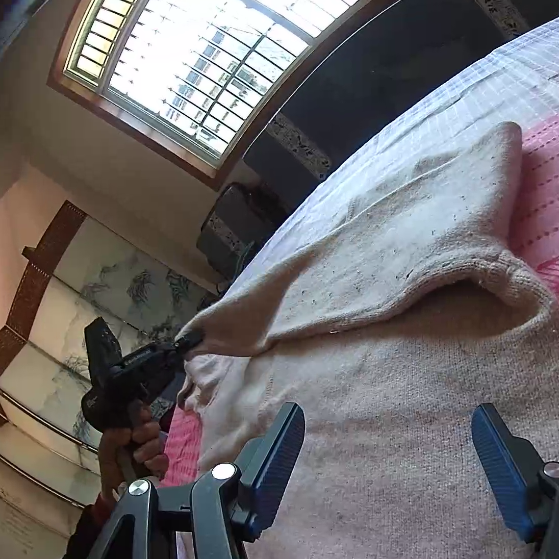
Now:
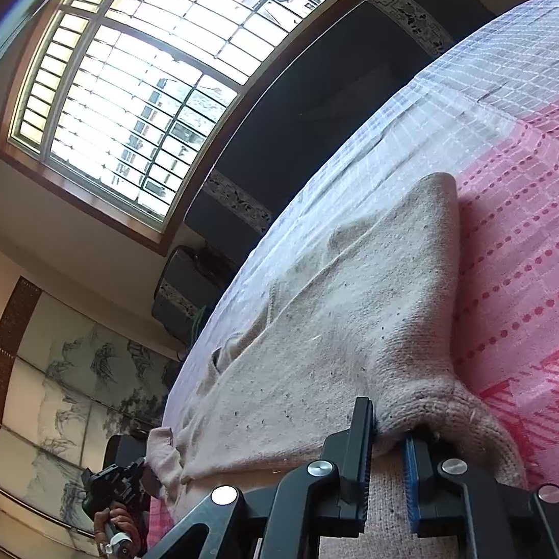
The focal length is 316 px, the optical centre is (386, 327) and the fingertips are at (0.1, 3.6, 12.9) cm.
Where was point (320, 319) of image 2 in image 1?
[399, 218]
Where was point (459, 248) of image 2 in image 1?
[519, 173]
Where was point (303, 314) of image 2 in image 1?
[383, 215]
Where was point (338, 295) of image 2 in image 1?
[417, 201]
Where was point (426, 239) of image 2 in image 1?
[492, 165]
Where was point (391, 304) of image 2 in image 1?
[461, 205]
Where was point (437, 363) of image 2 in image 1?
[491, 238]
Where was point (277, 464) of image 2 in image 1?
[336, 325]
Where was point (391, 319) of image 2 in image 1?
[460, 213]
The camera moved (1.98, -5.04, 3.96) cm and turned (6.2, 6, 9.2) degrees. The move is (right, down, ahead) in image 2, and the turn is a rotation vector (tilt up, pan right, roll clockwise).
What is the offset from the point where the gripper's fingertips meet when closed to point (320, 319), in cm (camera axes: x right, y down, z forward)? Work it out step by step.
Match in image 1: (399, 218)
Lens distortion: too large to triangulate
Depth by eye ~ 19.2 cm
Right of the camera = (x - centre x) * depth / focal length = (320 - 386) * 19.2 / 316 = -4.0 cm
Down from the camera = (y - centre y) * depth / focal length = (319 - 327) * 19.2 / 316 = -0.5 cm
From the fingertips = (right, down, depth) - fingertips = (-4.0, -0.5, 19.2) - (0.1, 3.6, 12.9) = (-4.1, -4.1, 6.3) cm
If I closed now, would that point be between the fingertips? no
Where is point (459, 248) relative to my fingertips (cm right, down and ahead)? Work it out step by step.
Match in image 1: (519, 173)
Lens distortion: too large to triangulate
Depth by eye ~ 14.5 cm
Right of the camera ~ 3.5 cm
Down from the camera ~ -3.8 cm
From the fingertips = (right, down, depth) - fingertips = (3.5, -3.8, 14.5) - (0.1, 3.6, 12.9) = (3.4, -7.4, 1.6) cm
If I closed now, would that point be between the fingertips? no
